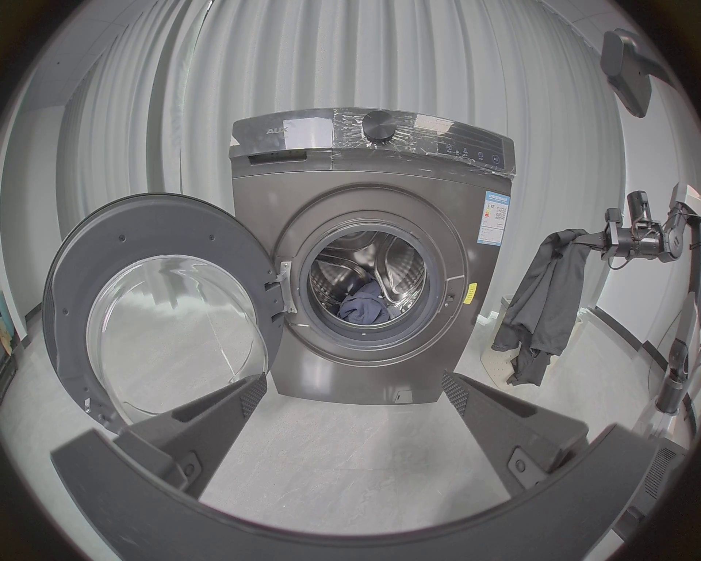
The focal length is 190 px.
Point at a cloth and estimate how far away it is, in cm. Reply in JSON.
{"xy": [363, 308], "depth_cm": 55.6}
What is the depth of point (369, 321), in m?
0.56
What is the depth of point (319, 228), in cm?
36.6
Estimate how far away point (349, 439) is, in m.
0.48
